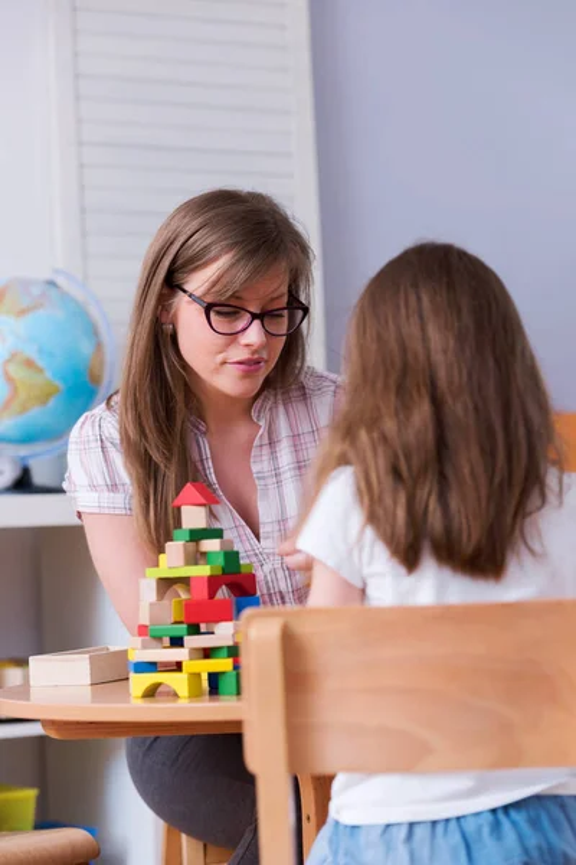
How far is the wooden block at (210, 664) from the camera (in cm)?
218.7
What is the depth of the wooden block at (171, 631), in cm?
221.3
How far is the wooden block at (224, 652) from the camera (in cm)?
220.1
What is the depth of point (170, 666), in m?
2.237
